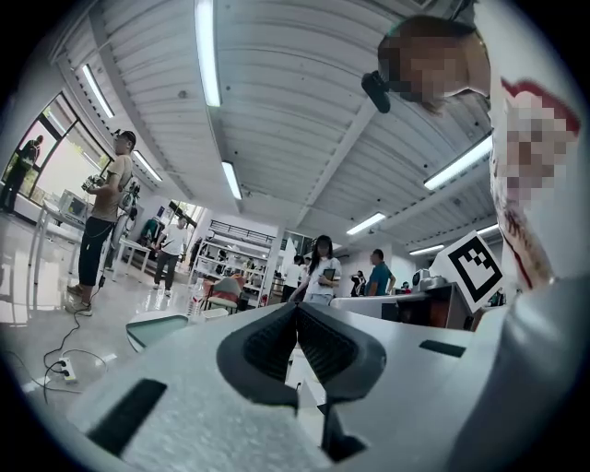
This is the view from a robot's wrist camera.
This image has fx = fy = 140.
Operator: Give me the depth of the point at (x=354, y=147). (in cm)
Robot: 176.0 centimetres
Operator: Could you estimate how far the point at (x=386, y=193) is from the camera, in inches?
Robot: 96.0 inches
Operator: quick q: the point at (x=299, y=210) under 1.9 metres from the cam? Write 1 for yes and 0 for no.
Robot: 0
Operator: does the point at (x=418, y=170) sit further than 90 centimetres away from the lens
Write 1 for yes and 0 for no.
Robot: 1
